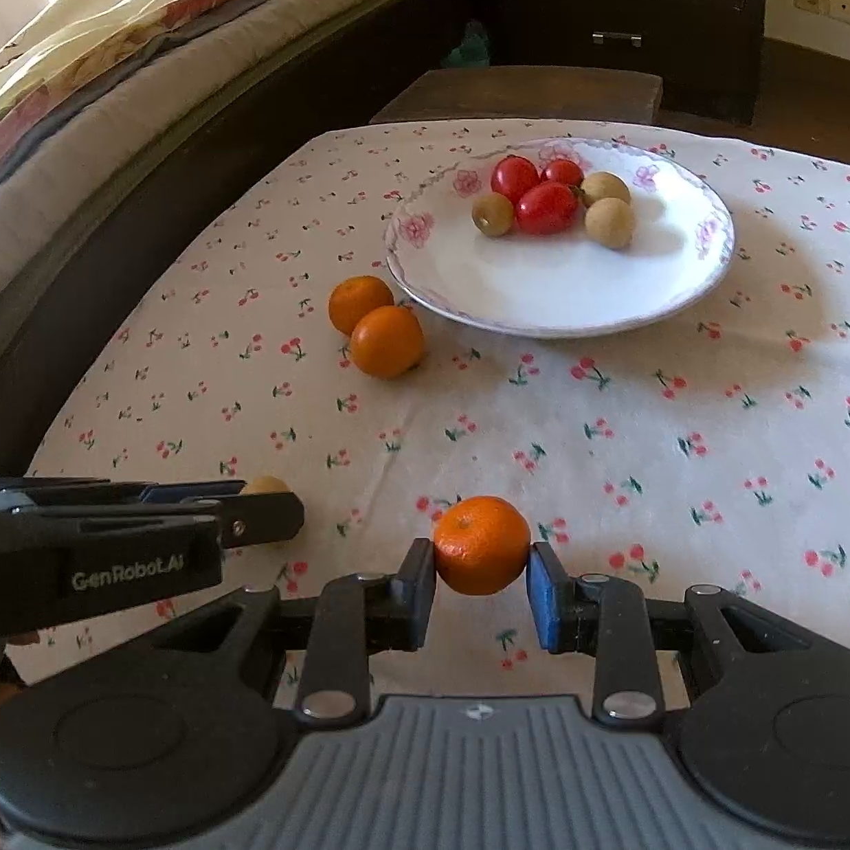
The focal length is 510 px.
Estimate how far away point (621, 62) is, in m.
0.750
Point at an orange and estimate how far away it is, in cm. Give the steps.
Location: (482, 545)
Edges: (481, 496), (481, 595)
Size in the image = 595 - 496 = 99 px
True size ≈ 2.7 cm
Depth = focal length × true size / size in the image = 510 × 2.7 / 99 = 13.9 cm
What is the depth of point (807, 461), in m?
0.184
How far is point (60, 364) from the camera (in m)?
0.284
